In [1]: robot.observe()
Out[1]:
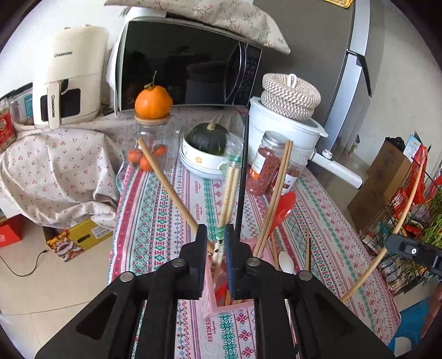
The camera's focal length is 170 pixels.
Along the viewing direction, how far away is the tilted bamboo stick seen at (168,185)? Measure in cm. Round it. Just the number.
12

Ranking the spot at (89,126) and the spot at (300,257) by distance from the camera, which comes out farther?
spot at (89,126)

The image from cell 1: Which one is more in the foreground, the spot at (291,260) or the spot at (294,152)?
spot at (291,260)

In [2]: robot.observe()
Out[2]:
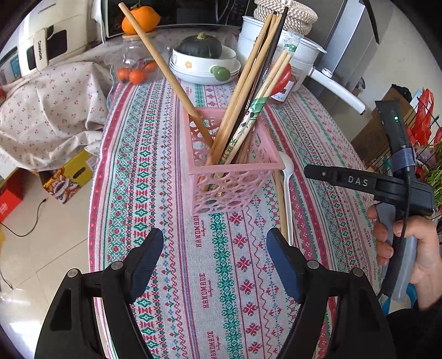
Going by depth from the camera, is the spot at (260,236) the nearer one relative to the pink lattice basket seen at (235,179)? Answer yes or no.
no

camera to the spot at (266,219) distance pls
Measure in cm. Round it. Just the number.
21

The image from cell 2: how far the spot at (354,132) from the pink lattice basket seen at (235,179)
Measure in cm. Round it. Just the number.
164

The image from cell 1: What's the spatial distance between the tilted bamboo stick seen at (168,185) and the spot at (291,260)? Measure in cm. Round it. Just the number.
26

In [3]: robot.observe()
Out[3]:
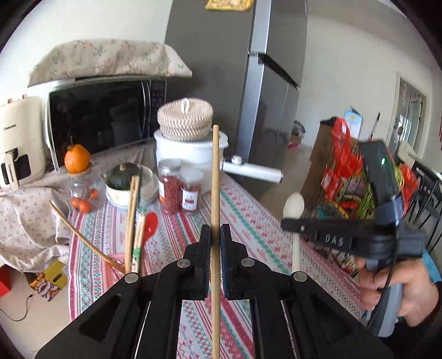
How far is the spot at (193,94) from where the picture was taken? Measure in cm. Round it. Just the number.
71

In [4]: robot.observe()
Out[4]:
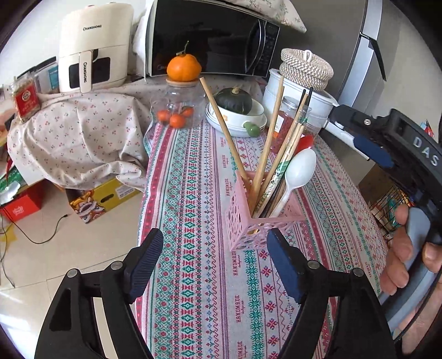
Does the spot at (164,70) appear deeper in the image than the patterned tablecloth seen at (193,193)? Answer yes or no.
yes

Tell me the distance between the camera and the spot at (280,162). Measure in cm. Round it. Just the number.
20

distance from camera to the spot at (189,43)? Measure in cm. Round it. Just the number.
34

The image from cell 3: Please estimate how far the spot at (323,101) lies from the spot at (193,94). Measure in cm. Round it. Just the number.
243

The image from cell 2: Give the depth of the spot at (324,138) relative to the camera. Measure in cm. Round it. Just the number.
34

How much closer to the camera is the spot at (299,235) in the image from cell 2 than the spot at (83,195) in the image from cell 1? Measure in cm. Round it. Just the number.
20

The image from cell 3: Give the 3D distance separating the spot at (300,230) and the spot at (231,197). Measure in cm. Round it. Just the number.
39

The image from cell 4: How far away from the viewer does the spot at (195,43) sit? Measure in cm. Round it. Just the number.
35

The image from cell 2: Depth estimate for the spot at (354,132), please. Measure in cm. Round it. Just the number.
109

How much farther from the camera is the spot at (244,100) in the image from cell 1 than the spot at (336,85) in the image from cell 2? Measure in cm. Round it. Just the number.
23

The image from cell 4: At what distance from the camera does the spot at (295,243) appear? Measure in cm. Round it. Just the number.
26

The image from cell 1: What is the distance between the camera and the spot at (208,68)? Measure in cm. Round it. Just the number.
41

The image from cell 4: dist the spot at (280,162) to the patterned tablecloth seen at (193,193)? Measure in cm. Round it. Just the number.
16

